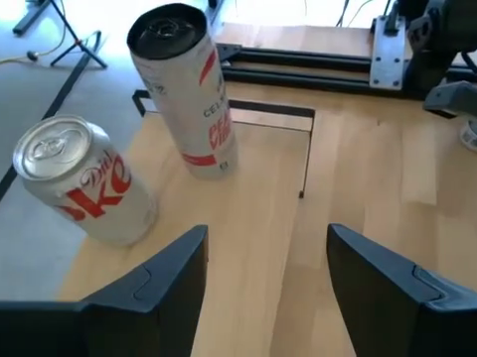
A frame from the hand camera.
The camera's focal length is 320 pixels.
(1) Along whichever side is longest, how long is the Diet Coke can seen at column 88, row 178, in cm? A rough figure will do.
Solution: 13 cm
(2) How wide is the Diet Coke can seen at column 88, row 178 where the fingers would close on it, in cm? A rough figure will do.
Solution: 6 cm
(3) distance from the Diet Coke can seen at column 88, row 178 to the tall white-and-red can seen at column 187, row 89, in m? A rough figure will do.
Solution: 0.09 m
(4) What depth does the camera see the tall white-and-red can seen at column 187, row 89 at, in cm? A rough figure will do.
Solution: 21 cm
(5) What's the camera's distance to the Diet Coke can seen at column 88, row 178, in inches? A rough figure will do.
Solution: 9 in
